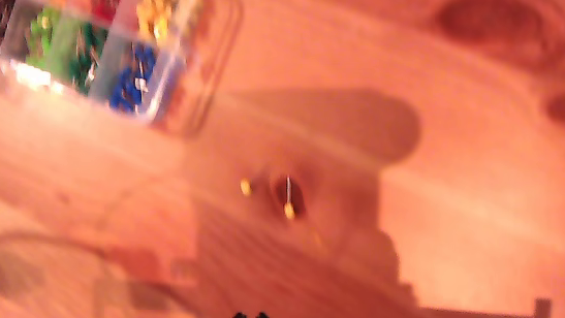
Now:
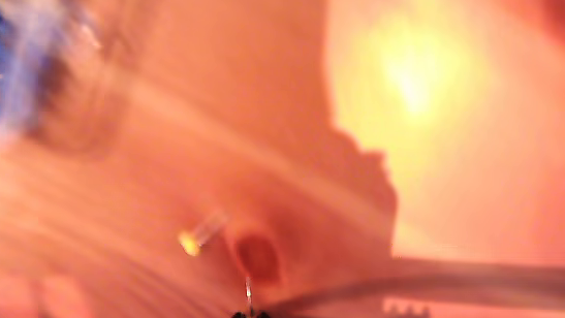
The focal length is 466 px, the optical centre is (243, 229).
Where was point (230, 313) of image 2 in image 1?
[271, 238]
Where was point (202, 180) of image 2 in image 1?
[254, 145]
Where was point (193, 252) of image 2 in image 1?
[247, 193]
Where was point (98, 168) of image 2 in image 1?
[194, 144]
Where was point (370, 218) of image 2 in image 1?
[358, 160]
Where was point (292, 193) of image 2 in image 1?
[308, 148]
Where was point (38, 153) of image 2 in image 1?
[161, 138]
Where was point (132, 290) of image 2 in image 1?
[207, 227]
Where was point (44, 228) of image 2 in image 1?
[158, 187]
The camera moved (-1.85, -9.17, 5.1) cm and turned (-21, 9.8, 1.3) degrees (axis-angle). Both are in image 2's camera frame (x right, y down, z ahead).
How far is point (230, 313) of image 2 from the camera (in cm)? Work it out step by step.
In image 1: (271, 238)
Lens distortion: small
Without the rotation = (271, 238) rotated by (21, -9.8, -1.3) degrees = (188, 60)
Disparity in y = 60 - 313 = -253 px
Pixels from centre = 60 - 229 = -169 px
Depth = (focal length × move down - pixels from centre × move ahead) / disparity = (466 × (-9.17) - (-169) × 5.1) / (-253) = (-4273.22 - (-861.9)) / (-253) = -3411.32 / (-253) = 13.5 cm
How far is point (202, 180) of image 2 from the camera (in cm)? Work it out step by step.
In image 1: (254, 145)
Lens distortion: small
Without the rotation = (254, 145) rotated by (21, -9.8, -1.3) degrees = (164, -56)
Disparity in y = -56 - 180 = -236 px
Pixels from centre = -56 - 229 = -285 px
Depth = (focal length × move down - pixels from centre × move ahead) / disparity = (466 × (-9.17) - (-285) × 5.1) / (-236) = (-4273.22 - (-1453.5)) / (-236) = -2819.72 / (-236) = 11.9 cm
